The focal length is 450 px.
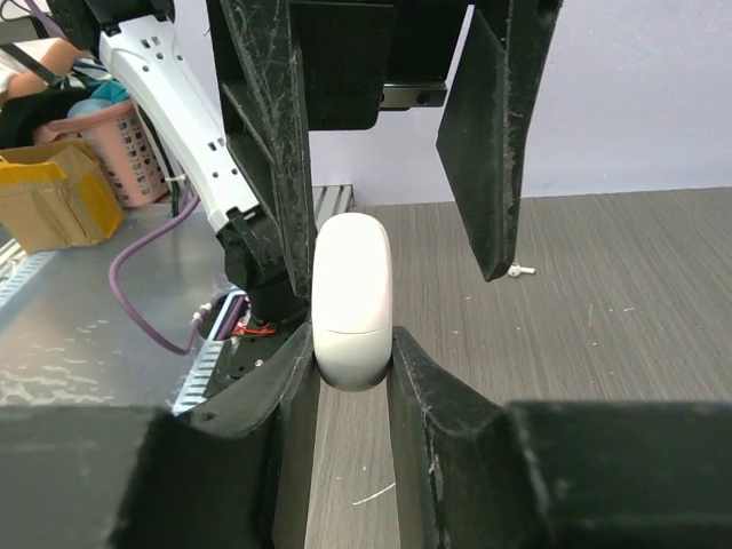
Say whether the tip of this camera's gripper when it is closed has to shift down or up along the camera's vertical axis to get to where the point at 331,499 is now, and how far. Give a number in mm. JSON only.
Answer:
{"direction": "down", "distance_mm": 159}

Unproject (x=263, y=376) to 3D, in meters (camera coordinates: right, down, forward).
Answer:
(-0.021, 0.021, 0.097)

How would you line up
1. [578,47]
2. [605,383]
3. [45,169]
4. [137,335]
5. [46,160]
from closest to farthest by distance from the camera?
[605,383]
[137,335]
[578,47]
[45,169]
[46,160]

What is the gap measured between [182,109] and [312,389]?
372mm

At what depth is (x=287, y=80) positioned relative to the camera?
0.12 meters

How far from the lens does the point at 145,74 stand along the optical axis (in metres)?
0.39

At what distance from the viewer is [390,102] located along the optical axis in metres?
0.18

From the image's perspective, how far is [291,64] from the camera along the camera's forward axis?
11.9 cm

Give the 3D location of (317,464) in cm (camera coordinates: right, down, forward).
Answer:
(-3.6, 15.9, 38.4)

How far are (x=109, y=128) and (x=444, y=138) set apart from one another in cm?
70.5

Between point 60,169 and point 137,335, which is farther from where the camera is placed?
point 60,169

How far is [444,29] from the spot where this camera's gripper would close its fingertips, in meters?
0.11

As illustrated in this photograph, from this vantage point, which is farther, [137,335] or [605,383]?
[137,335]

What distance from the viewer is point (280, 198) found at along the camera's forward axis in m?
0.13

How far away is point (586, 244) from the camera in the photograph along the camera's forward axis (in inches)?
22.21

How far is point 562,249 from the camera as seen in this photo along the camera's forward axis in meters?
0.56

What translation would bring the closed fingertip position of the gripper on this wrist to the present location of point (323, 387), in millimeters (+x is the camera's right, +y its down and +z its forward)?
(-34, 89, 298)

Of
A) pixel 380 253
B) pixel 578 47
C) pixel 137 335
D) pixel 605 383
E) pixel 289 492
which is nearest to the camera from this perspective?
pixel 289 492

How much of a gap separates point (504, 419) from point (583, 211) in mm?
664

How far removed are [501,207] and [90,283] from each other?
66.1 centimetres

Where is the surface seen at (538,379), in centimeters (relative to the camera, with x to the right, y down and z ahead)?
(16.7, 9.3, 42.1)

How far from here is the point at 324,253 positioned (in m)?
0.12

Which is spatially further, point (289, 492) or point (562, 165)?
point (562, 165)

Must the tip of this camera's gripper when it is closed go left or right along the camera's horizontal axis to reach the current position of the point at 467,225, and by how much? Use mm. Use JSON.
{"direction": "right", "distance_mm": 39}

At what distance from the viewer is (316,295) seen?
11.3 cm

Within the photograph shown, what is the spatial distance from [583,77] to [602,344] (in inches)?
15.17

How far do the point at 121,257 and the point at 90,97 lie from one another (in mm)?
483
